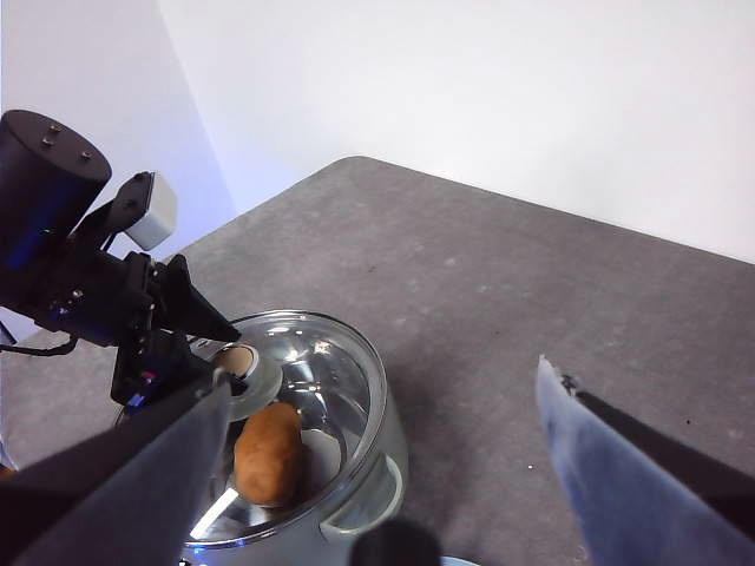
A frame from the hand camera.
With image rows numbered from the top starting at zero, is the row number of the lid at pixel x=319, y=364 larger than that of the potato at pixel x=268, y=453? No
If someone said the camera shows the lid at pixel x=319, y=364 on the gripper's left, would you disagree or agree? Agree
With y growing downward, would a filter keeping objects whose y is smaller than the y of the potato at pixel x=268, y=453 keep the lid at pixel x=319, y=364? Yes
